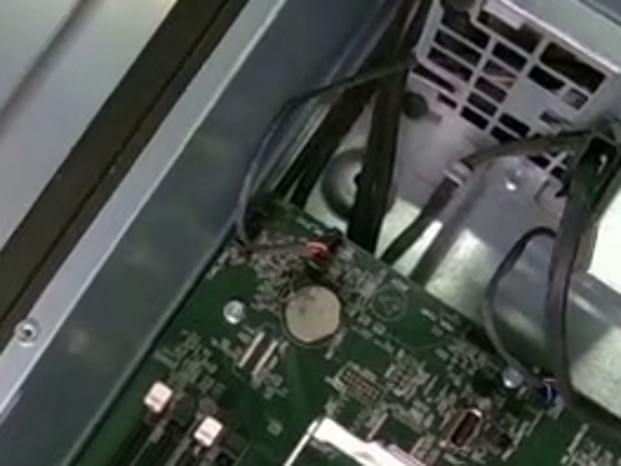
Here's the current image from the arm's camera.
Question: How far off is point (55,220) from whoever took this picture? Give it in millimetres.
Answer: 184 millimetres.

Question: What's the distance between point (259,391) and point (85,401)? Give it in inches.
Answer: 2.5 inches.

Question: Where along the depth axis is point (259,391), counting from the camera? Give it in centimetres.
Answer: 32.5 centimetres.

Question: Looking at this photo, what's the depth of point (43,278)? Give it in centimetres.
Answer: 18.3 centimetres.

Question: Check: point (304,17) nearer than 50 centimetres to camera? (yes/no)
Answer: Yes.

